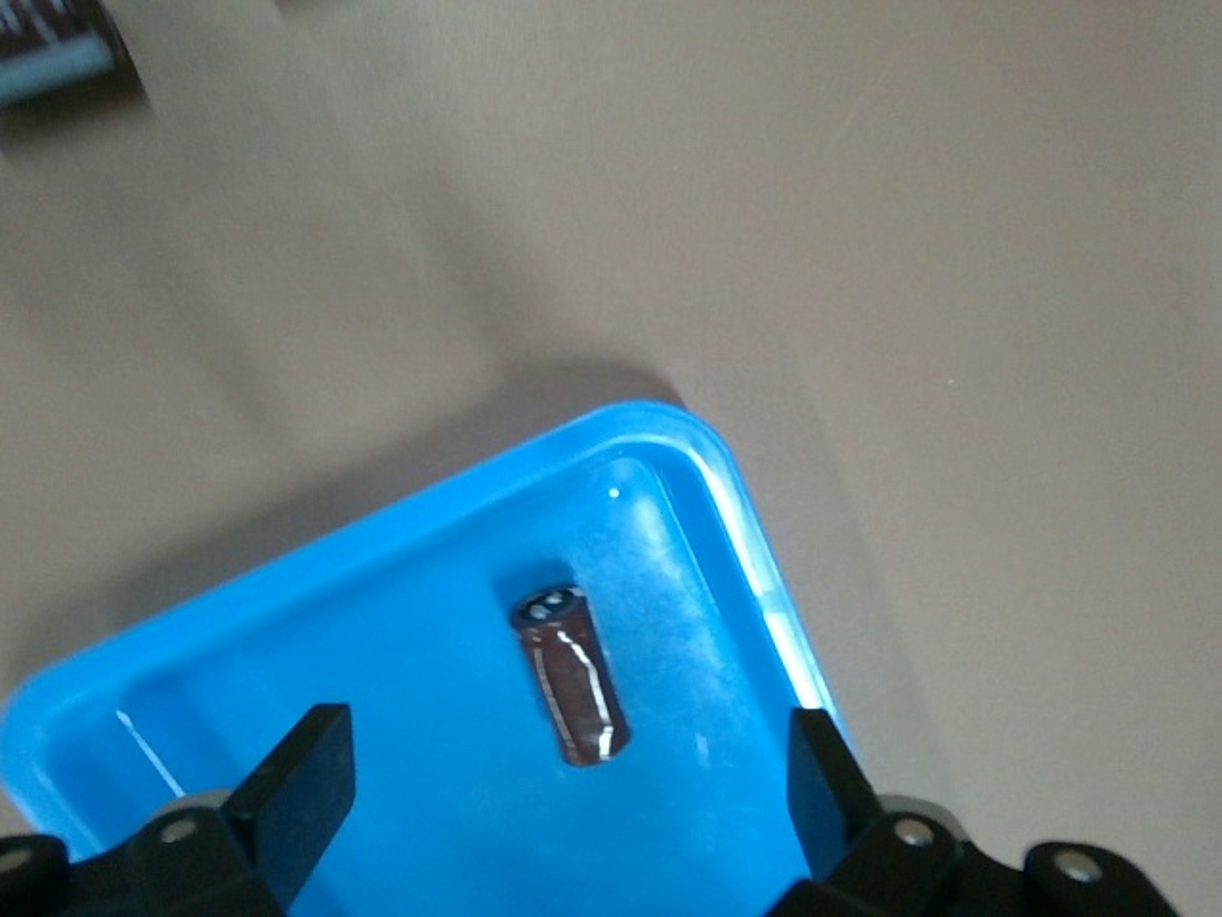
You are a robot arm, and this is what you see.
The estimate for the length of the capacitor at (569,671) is 7 cm.
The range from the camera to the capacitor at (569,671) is 26 cm.
